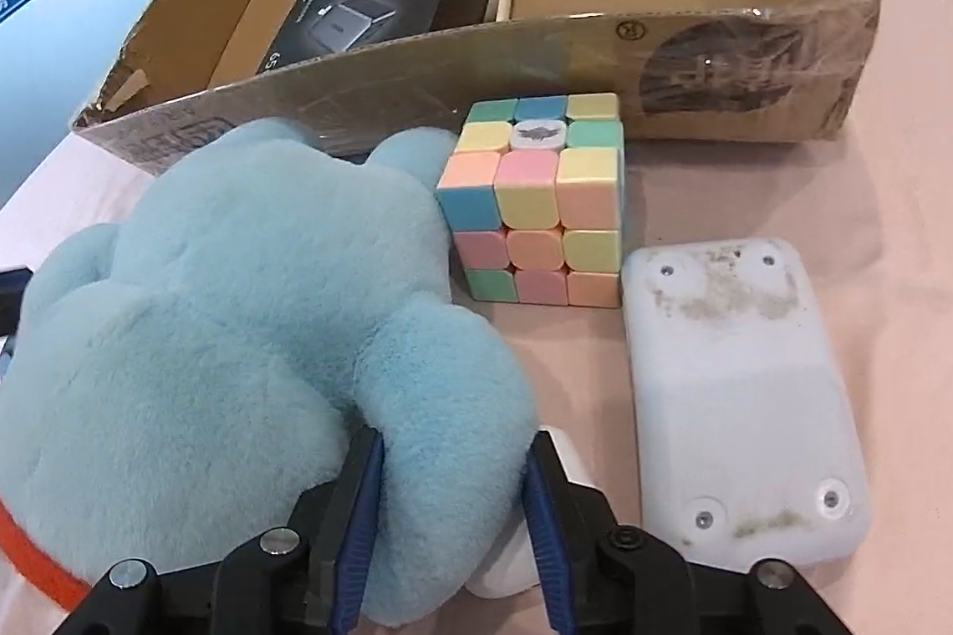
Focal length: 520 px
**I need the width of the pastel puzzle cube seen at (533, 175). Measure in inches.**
2.2in.

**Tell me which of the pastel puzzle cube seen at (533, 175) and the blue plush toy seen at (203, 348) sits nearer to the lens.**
The blue plush toy.

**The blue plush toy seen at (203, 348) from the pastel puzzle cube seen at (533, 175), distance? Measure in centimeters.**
10.2cm.

